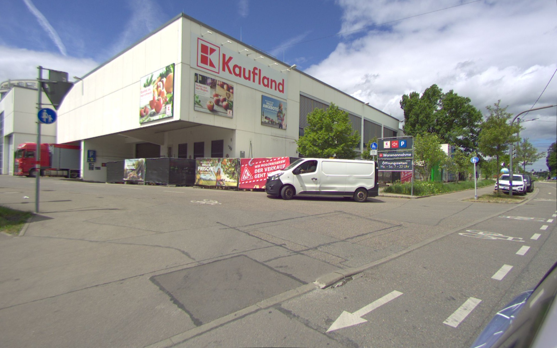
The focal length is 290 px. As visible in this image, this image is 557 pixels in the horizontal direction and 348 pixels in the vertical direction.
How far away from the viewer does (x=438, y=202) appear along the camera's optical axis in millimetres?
14089

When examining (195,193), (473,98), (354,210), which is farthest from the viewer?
(473,98)

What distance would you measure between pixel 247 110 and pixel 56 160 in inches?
1027

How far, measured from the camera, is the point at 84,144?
1293 inches

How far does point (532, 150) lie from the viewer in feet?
116

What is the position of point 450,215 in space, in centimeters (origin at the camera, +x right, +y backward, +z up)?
(632, -1032, -153)

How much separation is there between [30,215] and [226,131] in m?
17.4

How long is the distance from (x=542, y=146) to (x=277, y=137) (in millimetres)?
34028

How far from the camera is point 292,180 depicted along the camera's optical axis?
42.5 feet

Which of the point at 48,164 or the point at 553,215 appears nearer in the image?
the point at 553,215

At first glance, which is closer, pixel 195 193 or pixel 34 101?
pixel 195 193

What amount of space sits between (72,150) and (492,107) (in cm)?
4242

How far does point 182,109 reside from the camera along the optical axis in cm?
1949

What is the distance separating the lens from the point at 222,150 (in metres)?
24.2

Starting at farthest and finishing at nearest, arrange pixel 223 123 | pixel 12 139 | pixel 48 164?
pixel 12 139
pixel 48 164
pixel 223 123

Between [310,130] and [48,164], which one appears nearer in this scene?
[310,130]

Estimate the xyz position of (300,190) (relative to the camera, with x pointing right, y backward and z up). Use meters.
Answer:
(1.16, -13.02, -0.89)

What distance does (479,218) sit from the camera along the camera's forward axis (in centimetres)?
965

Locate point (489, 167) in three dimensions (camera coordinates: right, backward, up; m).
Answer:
(37.08, -49.71, 0.56)

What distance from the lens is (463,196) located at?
1727cm

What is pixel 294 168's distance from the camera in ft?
42.5

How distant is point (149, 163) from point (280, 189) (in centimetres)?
1320

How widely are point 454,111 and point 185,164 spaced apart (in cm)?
5006
